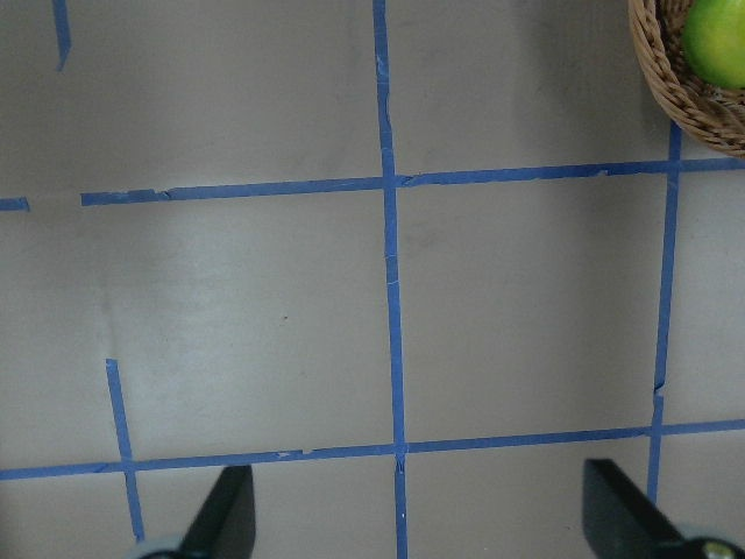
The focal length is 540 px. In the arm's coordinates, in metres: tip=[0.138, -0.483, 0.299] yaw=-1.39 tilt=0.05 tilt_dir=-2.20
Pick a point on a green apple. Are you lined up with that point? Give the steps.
Green apple: at (715, 23)
Where the gripper would land: (378, 296)
Offset right in the picture ≈ 0.226 m
Offset up in the picture ≈ 0.191 m
Picture right, in the arm's axes = (cos(yaw), sin(yaw)) = (cos(-1.39), sin(-1.39)) = (0.180, -0.984)
Picture up, in the arm's axes = (-sin(yaw), cos(yaw)) = (0.984, 0.180)
Move = offset right × picture right + offset up × picture up = 0.226 × (0.180, -0.984) + 0.191 × (0.984, 0.180) = (0.229, -0.188) m
New position = tip + move = (0.138, -0.483) + (0.229, -0.188) = (0.367, -0.671) m
Distance to move = √(0.229² + (-0.188)²) = 0.296 m
Lined up (within 0.02 m)? 0.296 ≥ 0.02, so no
